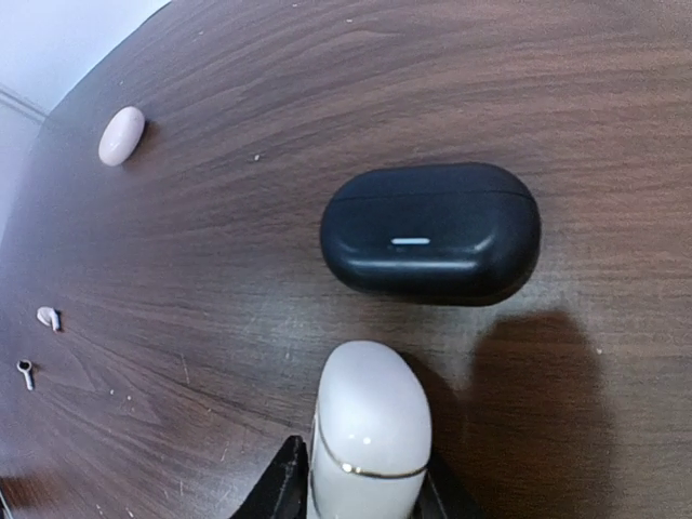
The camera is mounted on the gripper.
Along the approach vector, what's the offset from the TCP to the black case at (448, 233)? 2.3 centimeters
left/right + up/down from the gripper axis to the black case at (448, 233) right by 2.3 centimeters / up by 5.6 centimeters
